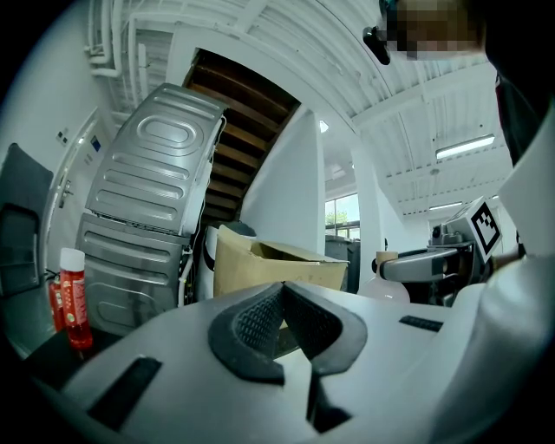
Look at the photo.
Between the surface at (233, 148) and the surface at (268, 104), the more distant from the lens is the surface at (233, 148).
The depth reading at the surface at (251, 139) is 148 cm.
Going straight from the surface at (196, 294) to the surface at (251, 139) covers 183 cm.
